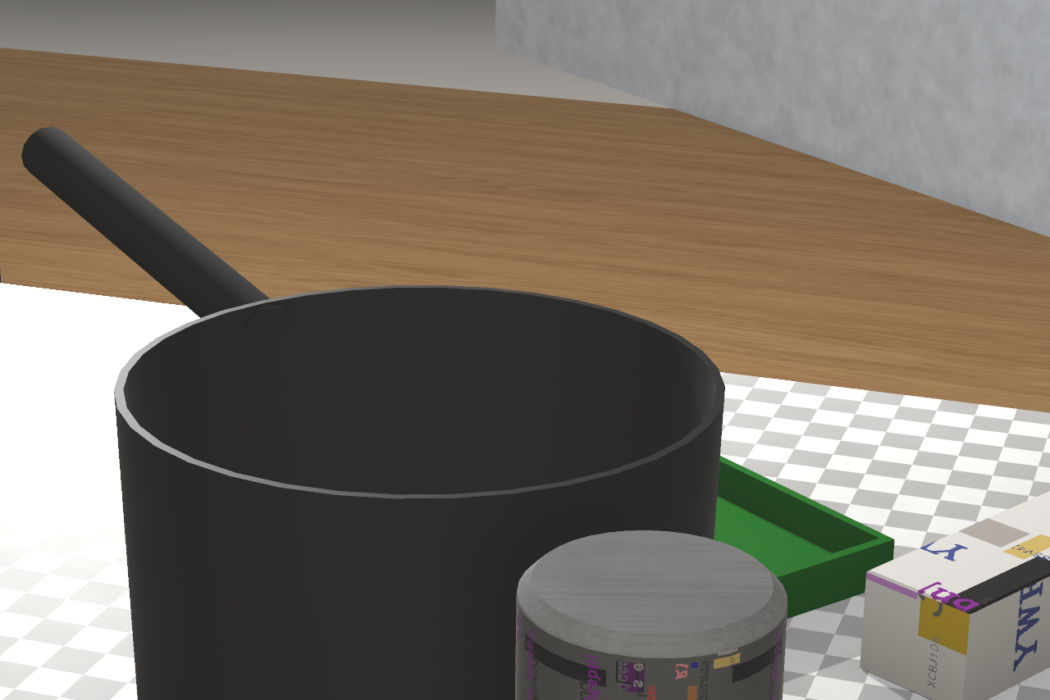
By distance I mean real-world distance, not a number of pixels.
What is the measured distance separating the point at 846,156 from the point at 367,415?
432.9cm

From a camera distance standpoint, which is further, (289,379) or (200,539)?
(289,379)

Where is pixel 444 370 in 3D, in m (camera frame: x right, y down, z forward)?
(-0.030, 0.007, 0.870)

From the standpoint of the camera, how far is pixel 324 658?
2.288 feet

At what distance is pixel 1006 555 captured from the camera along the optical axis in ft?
2.712

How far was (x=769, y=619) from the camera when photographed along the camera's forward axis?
62.1 cm

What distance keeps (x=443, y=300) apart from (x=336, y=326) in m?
0.040

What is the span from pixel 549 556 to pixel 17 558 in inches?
12.84

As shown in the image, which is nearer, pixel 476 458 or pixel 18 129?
pixel 476 458

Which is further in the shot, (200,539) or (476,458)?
(476,458)

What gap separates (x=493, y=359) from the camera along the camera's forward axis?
2.840ft

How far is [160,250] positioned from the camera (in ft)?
2.879

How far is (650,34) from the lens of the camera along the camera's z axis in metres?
5.629

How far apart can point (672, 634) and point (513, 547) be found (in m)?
0.091

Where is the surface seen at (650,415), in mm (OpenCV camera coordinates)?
(45, 23, 831)

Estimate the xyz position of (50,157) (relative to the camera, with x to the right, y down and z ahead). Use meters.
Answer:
(-0.191, -0.077, 0.937)

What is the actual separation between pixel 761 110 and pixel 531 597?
15.644ft

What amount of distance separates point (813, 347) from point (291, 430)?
10.467ft

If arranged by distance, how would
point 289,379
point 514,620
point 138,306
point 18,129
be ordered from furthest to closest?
point 18,129
point 138,306
point 289,379
point 514,620

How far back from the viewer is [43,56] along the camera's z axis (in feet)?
19.820

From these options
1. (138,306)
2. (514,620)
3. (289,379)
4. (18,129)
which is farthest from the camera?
(18,129)

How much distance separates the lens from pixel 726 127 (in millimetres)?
5441

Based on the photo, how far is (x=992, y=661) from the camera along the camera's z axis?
0.801 metres
